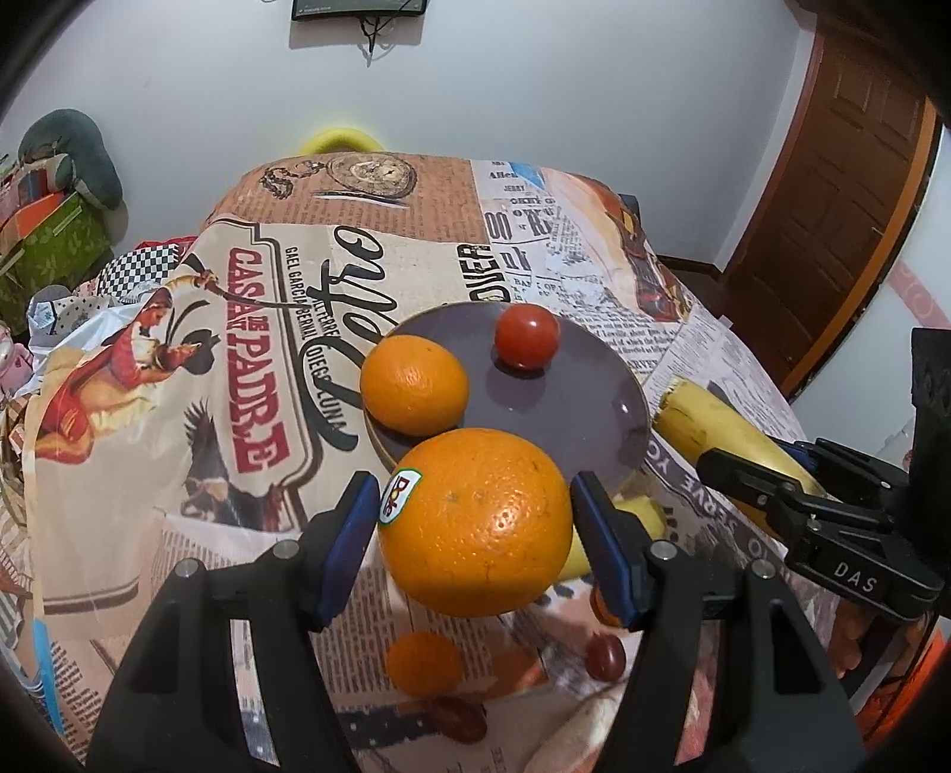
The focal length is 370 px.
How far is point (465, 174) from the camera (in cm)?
48.9
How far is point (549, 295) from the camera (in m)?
0.374
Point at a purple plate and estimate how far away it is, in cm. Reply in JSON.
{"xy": [582, 409], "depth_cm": 25.2}
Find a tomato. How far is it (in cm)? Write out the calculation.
Location: (526, 328)
Endpoints: (524, 369), (530, 304)
Apparent span = √((530 - 524)² + (369 - 304)²) = 65 px
Physical span ≈ 4.7 cm
Distance from the camera = focal length · physical span / apparent span = 370 · 4.7 / 65 = 26.8 cm
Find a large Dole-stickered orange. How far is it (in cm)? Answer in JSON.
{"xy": [474, 530], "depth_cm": 9.5}
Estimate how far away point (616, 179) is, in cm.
131.0
